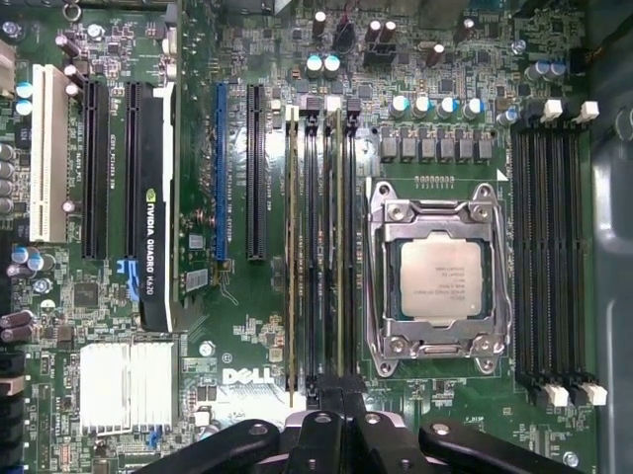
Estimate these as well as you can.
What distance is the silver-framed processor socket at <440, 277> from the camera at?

20.3 cm

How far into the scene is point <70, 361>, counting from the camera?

19.7 cm

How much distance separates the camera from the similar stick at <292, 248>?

20.4 cm

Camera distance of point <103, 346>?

19.3 cm

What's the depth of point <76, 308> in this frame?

19.8 cm

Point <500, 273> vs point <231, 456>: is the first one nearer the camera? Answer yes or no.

no

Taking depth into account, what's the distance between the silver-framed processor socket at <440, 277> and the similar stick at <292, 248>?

7.8 cm

